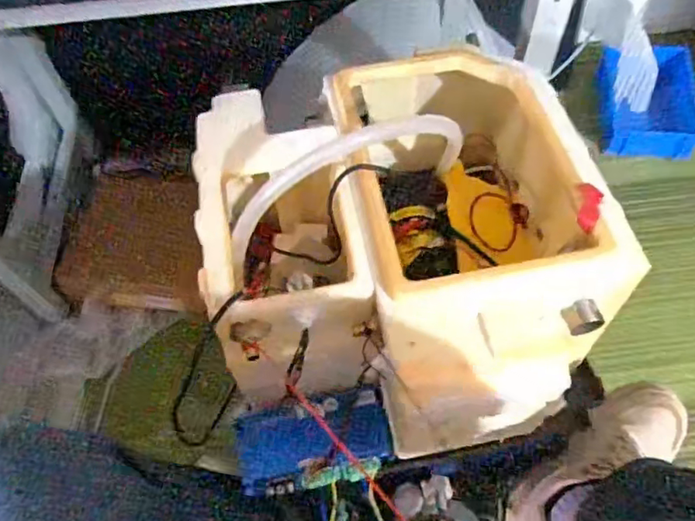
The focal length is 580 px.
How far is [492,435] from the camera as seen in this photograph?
56.4 cm

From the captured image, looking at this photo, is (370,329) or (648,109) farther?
(648,109)

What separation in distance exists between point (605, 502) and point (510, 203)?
36.3cm

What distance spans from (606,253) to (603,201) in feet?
0.18

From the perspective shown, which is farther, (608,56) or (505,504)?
(608,56)

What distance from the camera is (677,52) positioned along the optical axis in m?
1.26

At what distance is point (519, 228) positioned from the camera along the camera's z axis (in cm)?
74.3

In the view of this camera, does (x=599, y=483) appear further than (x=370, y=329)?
Yes

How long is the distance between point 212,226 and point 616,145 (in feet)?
3.65

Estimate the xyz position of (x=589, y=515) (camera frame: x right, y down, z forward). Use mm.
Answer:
(269, 285, 643)

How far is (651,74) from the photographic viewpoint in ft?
4.22

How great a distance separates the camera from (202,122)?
0.62 meters

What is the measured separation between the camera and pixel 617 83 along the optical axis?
1314 millimetres

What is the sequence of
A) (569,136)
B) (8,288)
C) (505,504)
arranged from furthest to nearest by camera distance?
(8,288)
(505,504)
(569,136)

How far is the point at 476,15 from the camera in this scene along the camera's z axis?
1122mm

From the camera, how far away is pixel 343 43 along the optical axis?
1.13 meters

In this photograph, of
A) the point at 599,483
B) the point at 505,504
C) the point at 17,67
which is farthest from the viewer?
the point at 17,67

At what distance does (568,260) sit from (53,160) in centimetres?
111.8

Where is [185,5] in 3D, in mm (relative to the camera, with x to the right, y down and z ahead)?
(-198, -313, 708)

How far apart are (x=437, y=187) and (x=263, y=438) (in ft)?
1.14

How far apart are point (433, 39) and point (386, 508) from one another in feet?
2.81

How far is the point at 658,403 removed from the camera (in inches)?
28.38

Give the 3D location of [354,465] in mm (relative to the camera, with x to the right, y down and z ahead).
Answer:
(8, 209, 589)
